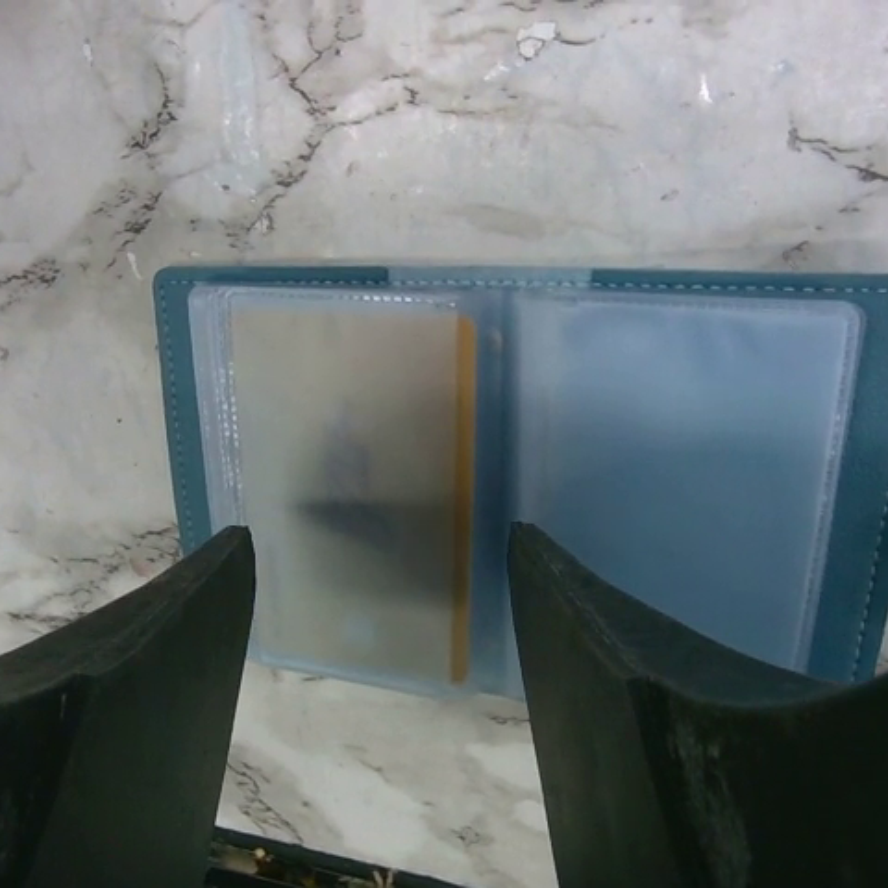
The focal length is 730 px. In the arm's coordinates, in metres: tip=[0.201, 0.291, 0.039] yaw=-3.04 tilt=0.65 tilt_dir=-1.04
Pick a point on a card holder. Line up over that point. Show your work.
Card holder: pixel (713, 433)
Where the gripper would land: (398, 521)
Offset right in the image: about 0.063 m
Offset up in the image: about 0.025 m
Image right, in the arm's axes = (cos(yaw), sin(yaw)) = (cos(-3.04), sin(-3.04)) = (-0.995, -0.101)
Image up, in the arm's axes = (-sin(yaw), cos(yaw)) = (0.101, -0.995)
Move = offset right * image right + offset up * image up = 0.063 * (-0.995, -0.101) + 0.025 * (0.101, -0.995) = (-0.060, -0.031) m
New position = tip + move = (0.201, 0.291) + (-0.060, -0.031) = (0.141, 0.260) m
Distance to move = sqrt((-0.060)^2 + (-0.031)^2) = 0.068 m
Lined up before moving (within 0.02 m)? 0.068 >= 0.02, so no
